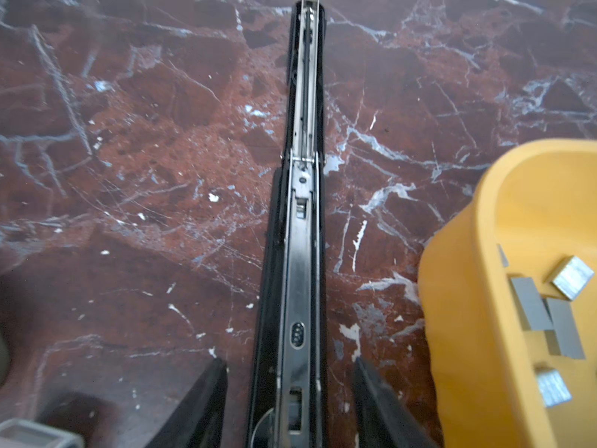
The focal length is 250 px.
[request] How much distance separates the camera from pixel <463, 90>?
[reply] 8.5 inches
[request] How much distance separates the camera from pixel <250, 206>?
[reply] 6.1 inches
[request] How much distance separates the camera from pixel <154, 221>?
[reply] 5.7 inches
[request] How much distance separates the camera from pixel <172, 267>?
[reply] 5.3 inches
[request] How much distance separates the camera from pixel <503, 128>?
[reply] 8.1 inches
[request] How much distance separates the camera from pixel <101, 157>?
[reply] 6.2 inches
